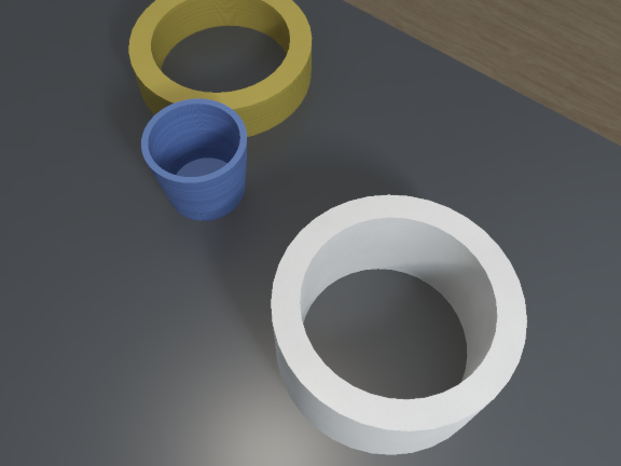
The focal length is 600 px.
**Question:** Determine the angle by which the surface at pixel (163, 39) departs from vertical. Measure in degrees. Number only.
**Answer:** 0

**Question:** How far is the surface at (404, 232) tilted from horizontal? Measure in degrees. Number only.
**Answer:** 90

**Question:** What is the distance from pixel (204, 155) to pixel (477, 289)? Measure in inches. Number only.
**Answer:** 6

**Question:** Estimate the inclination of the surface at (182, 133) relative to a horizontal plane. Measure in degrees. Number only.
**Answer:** 84

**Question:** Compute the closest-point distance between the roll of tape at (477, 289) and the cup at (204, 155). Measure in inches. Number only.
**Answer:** 2

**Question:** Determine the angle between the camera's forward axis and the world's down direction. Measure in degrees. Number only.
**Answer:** 30

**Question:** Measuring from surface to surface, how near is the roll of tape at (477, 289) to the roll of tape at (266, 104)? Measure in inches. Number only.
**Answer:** 3

